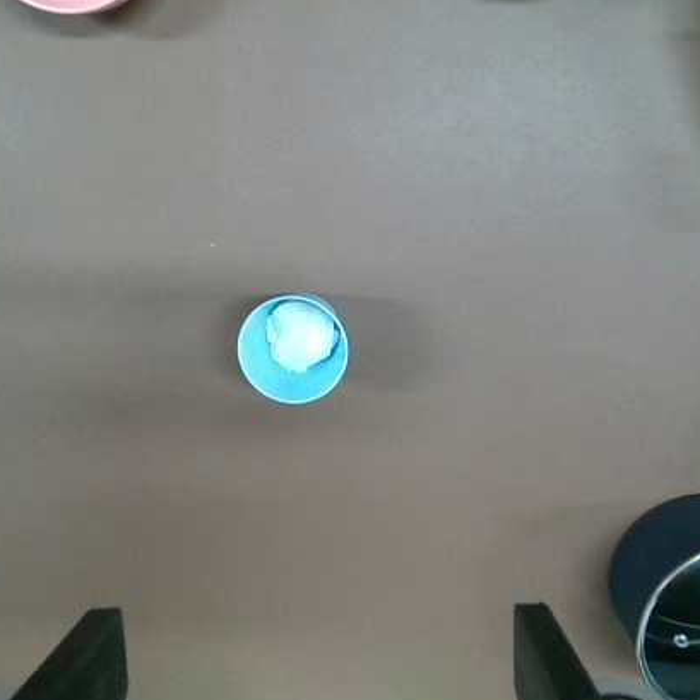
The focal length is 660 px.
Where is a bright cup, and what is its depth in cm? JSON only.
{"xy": [286, 387], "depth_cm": 51.6}
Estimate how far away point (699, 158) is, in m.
0.498
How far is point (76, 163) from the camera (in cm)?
50.7
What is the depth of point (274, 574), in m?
0.602
